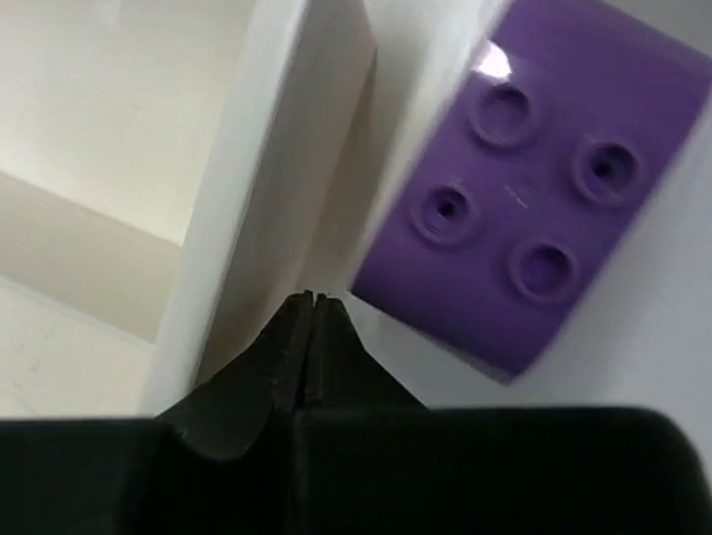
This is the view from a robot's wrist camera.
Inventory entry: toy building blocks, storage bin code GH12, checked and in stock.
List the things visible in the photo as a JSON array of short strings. ["purple block with round studs", "white container", "black gripper jaws", "pale surface"]
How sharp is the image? The image is somewhat soft and blurry, though the main shapes are still easy to make out.
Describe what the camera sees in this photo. A purple plastic block with four round studs lies on a pale surface, next to the wall of a white, open container on the left. The dark jaws of a gripper come in from the bottom edge, with their tips close together near the block's lower left corner.
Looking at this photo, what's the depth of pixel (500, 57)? Approximately 0.091 m
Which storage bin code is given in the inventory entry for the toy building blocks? The storage bin code is GH12.
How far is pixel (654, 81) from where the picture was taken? Approximately 0.089 m
